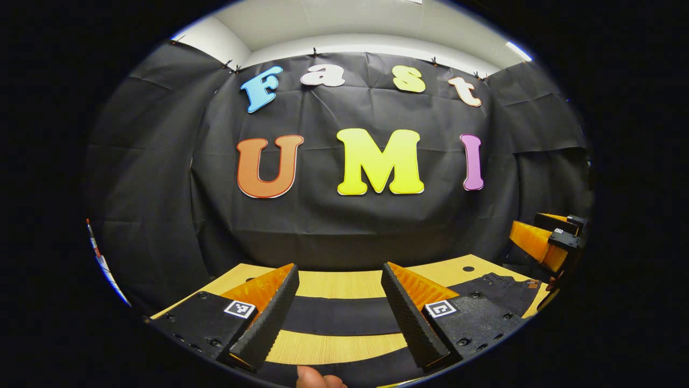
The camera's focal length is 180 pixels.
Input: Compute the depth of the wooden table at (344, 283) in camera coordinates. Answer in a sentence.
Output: The wooden table at (344, 283) has a depth from the camera of 0.539 m.
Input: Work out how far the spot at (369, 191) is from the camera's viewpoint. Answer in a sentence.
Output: The estimated depth of the spot at (369, 191) from the camera is 0.623 m.
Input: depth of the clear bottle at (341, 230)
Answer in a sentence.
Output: I don't see any clear bottle in this image.
